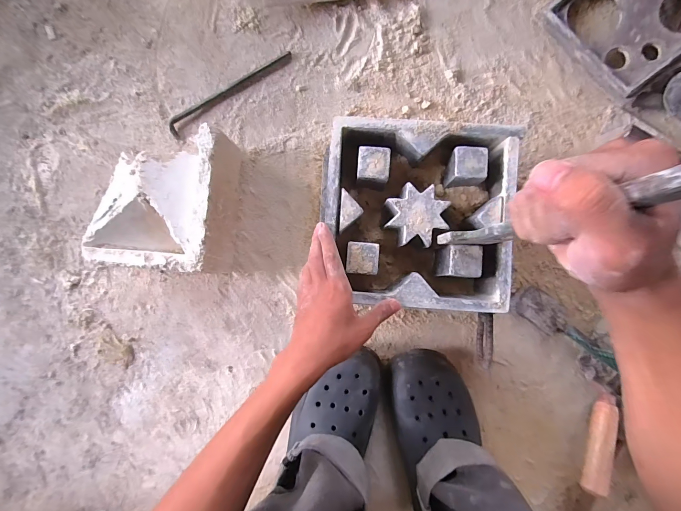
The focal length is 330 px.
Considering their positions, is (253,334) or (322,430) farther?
(253,334)

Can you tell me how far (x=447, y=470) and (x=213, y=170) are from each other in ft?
1.533

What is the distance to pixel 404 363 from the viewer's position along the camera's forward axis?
0.463 metres

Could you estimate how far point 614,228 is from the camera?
15.0 centimetres

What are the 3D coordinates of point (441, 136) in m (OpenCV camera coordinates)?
(0.123, -0.145, 0.396)

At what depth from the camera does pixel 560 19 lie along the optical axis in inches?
19.63

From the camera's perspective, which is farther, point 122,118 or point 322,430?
point 122,118

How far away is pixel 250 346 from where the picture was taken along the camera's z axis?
1.718ft

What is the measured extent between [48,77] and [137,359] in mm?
500

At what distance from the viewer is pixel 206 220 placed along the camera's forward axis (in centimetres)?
42.9

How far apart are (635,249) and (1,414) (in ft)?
2.721

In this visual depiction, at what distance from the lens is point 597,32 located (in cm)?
50.8

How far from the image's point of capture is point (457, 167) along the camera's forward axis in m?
0.396

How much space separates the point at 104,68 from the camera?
54.5 centimetres

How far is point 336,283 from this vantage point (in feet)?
1.183

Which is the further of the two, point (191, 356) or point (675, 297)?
point (191, 356)

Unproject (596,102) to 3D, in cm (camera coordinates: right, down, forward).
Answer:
(40.1, -24.0, 51.1)

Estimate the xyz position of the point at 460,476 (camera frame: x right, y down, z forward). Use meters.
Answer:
(0.131, 0.242, 0.357)

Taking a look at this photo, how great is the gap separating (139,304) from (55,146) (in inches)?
12.31

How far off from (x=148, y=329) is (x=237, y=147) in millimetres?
328

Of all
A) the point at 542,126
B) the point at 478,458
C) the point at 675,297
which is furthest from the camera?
the point at 542,126

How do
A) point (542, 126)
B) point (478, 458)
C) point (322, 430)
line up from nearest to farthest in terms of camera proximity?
point (478, 458) → point (322, 430) → point (542, 126)

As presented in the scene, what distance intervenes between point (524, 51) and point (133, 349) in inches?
31.25
